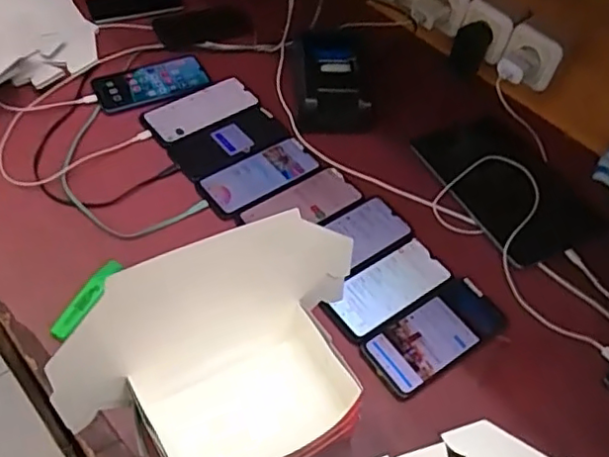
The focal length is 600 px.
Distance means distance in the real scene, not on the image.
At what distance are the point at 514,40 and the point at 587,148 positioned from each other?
19.0 centimetres

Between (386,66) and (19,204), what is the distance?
21.13 inches

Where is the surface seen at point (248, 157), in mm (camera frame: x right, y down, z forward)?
(-78, -98, 841)

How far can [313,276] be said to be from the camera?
57.9cm

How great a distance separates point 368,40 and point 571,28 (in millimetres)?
285

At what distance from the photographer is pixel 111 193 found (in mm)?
792

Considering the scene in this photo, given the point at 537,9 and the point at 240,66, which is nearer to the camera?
the point at 537,9

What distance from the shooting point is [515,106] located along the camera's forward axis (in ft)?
2.995

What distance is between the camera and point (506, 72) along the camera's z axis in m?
0.843

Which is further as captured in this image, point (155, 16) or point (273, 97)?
point (155, 16)

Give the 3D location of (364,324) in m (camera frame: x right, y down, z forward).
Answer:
(0.069, 0.111, 0.694)

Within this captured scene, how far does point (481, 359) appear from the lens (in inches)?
26.68

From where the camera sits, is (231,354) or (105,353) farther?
(231,354)

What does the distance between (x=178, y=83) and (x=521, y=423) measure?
0.674m

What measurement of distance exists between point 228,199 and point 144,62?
317mm

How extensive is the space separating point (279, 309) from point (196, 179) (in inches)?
11.67

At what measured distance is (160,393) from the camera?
1.845 ft

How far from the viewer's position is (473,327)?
699 mm

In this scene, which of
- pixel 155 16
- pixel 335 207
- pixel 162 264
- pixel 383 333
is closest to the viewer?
pixel 162 264

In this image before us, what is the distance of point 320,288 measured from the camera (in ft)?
1.962

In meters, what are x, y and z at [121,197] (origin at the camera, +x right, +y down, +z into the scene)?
(-0.240, -0.041, 0.790)

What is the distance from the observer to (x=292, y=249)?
539mm

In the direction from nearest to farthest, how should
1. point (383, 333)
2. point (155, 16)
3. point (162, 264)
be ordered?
point (162, 264) → point (383, 333) → point (155, 16)
